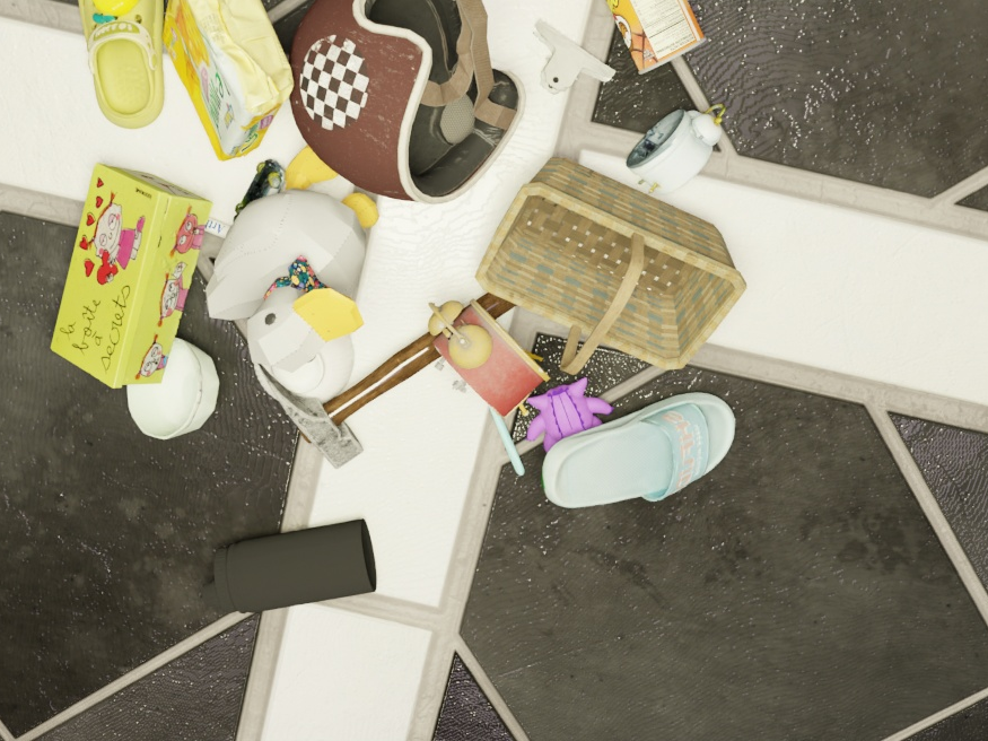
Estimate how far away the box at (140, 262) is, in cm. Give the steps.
Opposite edges: (157, 176), (102, 382)
Actual size across the line of sight ≈ 23.4 cm
Size in the image = √((157 - 102)² + (382 - 176)²) = 213 px
Focal length ≈ 1040 px
Distance = focal length · actual size / size in the image = 1040 · 23.4 / 213 = 114.3 cm
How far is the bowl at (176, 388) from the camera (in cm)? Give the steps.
Opposite edges: (139, 430), (212, 358)
Actual size across the line of sight ≈ 11.7 cm
Size in the image = √((212 - 139)² + (430 - 358)²) = 103 px
Distance = focal length · actual size / size in the image = 1040 · 11.7 / 103 = 118.1 cm
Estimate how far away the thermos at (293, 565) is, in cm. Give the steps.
Opposite edges: (212, 582), (373, 554)
Actual size across the line of sight ≈ 19.2 cm
Size in the image = √((373 - 212)² + (582 - 554)²) = 163 px
Distance = focal length · actual size / size in the image = 1040 · 19.2 / 163 = 122.5 cm
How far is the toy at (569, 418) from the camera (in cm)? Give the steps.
Opposite edges: (526, 440), (605, 401)
Actual size across the line of sight ≈ 10.1 cm
Size in the image = √((605 - 526)² + (440 - 401)²) = 88 px
Distance = focal length · actual size / size in the image = 1040 · 10.1 / 88 = 119.4 cm
